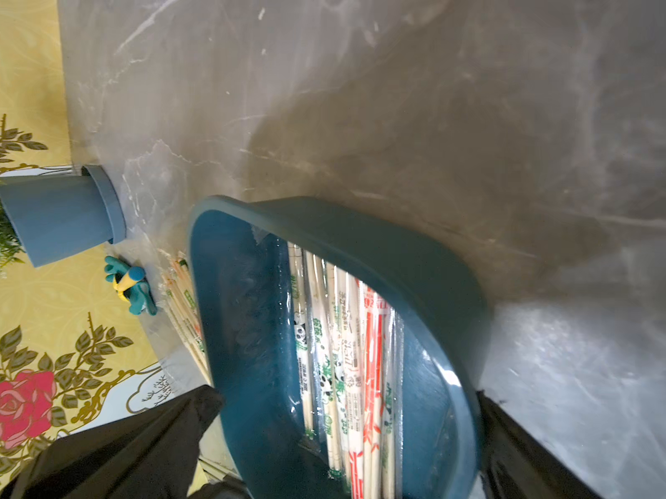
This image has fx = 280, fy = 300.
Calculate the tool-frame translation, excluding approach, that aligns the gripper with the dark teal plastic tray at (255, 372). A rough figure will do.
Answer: The in-plane displacement from the gripper axis to the dark teal plastic tray at (255, 372) amounts to 0.06 m left and 0.10 m down.
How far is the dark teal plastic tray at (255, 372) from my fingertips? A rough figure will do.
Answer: Distance from the claw tips to the dark teal plastic tray is estimated at 0.16 m.
